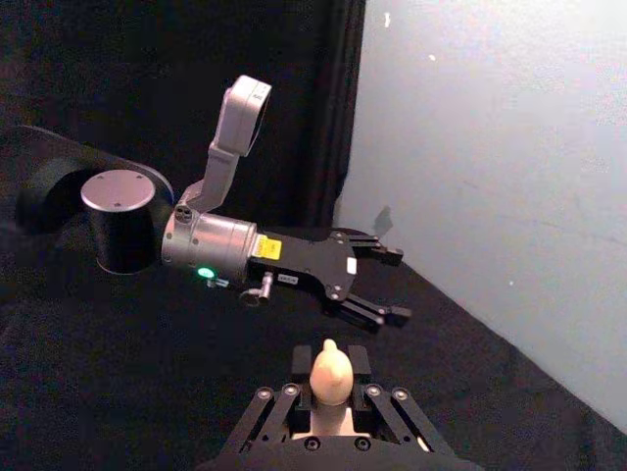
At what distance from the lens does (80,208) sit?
0.362 meters

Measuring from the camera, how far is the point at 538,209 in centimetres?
48.9

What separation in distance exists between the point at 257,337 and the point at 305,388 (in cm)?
32.6

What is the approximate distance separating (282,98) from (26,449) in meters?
0.798

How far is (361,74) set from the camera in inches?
35.77

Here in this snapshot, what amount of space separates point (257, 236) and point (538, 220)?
1.195ft

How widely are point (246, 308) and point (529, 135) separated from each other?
17.09 inches

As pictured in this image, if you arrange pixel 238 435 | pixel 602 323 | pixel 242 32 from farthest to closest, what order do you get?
1. pixel 242 32
2. pixel 602 323
3. pixel 238 435

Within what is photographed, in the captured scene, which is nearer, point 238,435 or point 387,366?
point 238,435

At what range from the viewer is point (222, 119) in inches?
9.94

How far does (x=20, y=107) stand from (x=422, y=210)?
0.788 m

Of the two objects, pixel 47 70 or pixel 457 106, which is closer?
pixel 457 106

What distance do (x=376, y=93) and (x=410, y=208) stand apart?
0.287 m

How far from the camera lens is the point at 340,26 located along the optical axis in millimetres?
876

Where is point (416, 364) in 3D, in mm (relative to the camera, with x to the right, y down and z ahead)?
(123, 150, 449)

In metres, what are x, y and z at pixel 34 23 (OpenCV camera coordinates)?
(-0.507, -0.389, 0.702)

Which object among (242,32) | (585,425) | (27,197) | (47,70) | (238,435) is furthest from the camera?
(242,32)

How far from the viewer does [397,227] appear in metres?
0.781

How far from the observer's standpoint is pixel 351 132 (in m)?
0.950

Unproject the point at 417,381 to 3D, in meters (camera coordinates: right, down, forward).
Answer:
(0.117, 0.159, 0.422)

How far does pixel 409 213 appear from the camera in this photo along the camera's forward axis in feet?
2.435

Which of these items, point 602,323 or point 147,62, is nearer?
point 602,323

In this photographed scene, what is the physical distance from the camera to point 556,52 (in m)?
0.465
